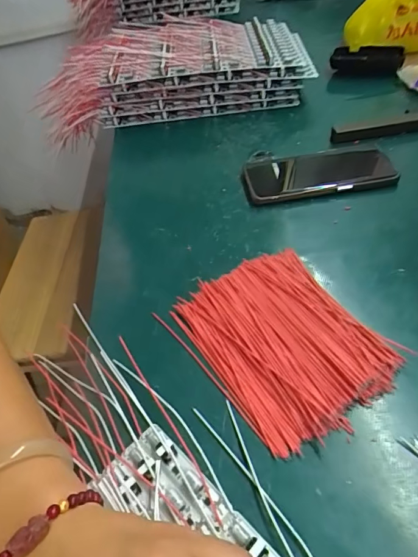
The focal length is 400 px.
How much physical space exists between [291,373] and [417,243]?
7.76 inches

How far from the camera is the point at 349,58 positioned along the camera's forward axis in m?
0.623

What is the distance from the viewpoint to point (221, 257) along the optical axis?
387 millimetres

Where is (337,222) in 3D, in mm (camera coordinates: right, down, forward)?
(131, -57, 402)

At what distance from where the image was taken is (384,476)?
0.794 feet

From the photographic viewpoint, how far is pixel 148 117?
600mm

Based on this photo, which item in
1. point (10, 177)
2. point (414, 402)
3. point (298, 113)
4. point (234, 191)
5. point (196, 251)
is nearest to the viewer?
point (414, 402)

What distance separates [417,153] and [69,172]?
1264 millimetres

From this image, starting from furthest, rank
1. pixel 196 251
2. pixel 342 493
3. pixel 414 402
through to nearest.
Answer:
pixel 196 251
pixel 414 402
pixel 342 493

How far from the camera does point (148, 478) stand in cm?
24.2

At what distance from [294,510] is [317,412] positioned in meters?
0.060

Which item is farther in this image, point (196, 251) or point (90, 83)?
point (90, 83)

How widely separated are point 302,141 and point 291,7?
1.788ft

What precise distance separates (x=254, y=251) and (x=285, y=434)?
0.587 ft

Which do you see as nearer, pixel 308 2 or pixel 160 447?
pixel 160 447

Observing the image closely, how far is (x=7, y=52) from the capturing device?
3.714 ft

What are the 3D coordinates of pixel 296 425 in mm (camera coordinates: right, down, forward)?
(58, 98, 263)

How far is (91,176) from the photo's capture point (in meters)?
1.434

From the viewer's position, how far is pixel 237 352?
0.302m

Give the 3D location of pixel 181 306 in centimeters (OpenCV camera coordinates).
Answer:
(-2.3, 2.4, 33.9)

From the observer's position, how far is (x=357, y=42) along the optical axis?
61.8 centimetres

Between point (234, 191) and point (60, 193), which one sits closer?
point (234, 191)

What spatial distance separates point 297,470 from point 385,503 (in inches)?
2.03
